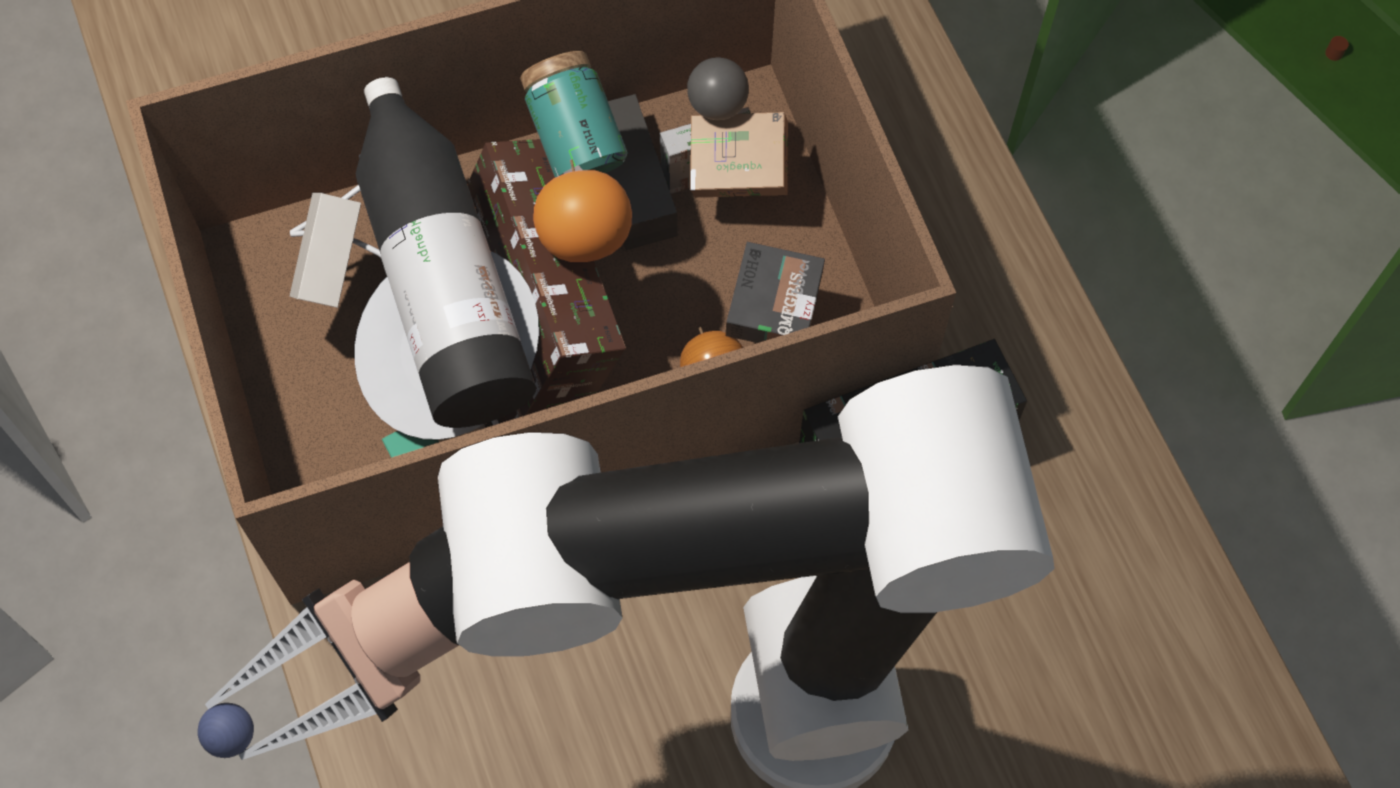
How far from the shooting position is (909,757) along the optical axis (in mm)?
1606

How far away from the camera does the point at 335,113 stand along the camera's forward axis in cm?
171.1

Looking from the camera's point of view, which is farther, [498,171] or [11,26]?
[11,26]

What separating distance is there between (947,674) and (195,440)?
142.6 cm

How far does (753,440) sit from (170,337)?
136.5 cm

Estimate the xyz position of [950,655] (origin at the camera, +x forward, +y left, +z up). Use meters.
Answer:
(1.643, -0.218, -0.227)

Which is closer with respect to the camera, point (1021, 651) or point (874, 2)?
point (1021, 651)

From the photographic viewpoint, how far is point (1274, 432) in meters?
2.71

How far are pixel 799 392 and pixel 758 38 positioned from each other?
0.41m

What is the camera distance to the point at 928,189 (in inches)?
72.12

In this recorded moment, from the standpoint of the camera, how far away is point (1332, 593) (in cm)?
261.4

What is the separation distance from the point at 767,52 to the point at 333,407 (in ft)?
1.80

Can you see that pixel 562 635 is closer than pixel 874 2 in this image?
Yes

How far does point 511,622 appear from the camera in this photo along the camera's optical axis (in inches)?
47.84

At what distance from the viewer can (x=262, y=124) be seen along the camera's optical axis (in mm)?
1689

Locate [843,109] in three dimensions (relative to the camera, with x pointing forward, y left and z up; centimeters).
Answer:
(166.8, -12.7, 25.1)

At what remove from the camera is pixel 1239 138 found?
2911mm
